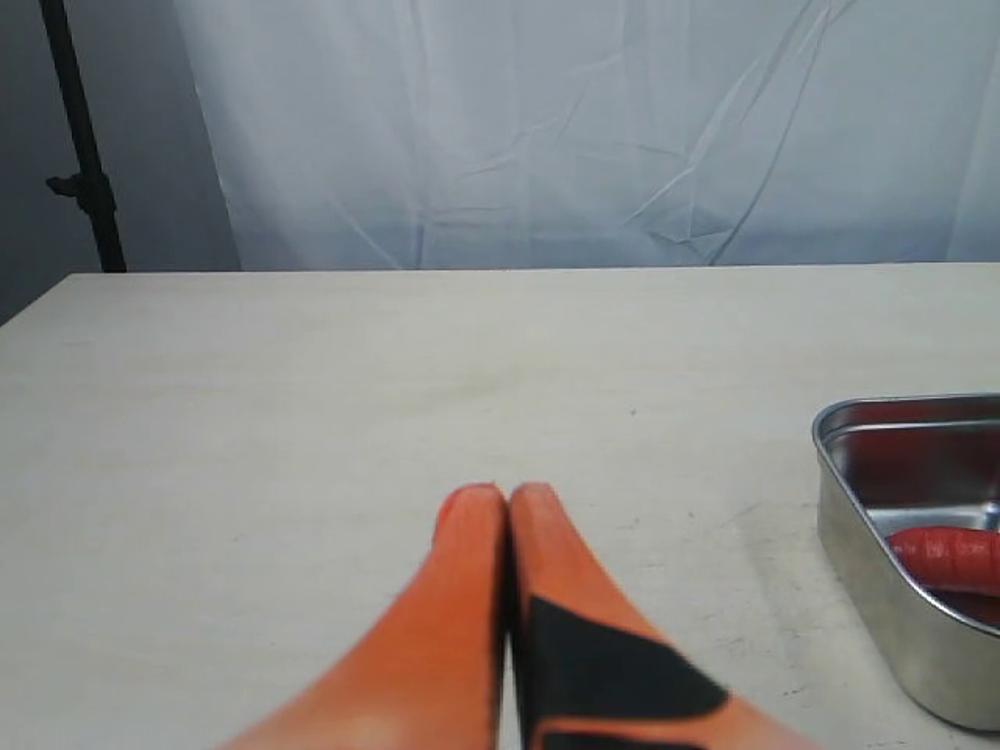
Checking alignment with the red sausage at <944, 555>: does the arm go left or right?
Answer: It's right for the red sausage at <944, 555>.
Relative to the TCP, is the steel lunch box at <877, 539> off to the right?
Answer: yes
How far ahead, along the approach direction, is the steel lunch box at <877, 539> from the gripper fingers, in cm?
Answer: Estimated 14.7 centimetres.
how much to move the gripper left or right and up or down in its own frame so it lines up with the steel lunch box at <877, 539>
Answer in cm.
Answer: It's 14.2 centimetres to the right and 10.2 centimetres down in the gripper's frame.
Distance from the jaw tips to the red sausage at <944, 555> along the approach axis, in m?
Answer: That'd be 0.190 metres.
